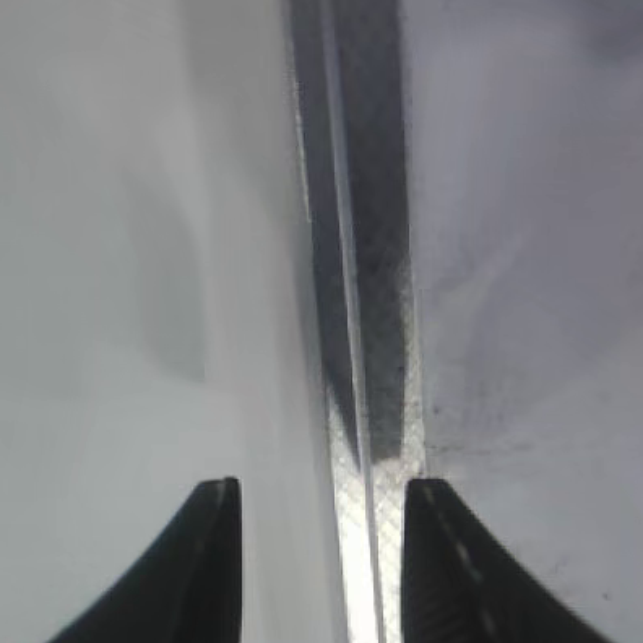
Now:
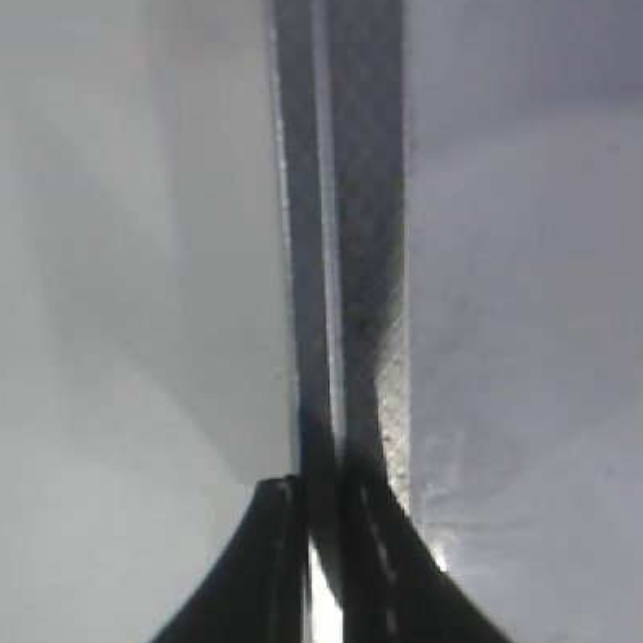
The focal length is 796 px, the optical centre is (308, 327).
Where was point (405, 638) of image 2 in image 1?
on the gripper
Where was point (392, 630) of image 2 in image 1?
on the gripper
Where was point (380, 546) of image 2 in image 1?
on the gripper
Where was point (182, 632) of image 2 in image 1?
on the gripper
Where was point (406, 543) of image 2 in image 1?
on the gripper
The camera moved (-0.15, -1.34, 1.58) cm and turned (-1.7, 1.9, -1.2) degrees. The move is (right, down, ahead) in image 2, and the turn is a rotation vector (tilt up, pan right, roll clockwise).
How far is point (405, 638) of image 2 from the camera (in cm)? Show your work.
In image 1: it moves with the camera, so can't triangulate
Depth by eye ≈ 7.7 cm
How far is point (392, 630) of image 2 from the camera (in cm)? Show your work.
In image 1: it moves with the camera, so can't triangulate
Depth by eye ≈ 7.8 cm
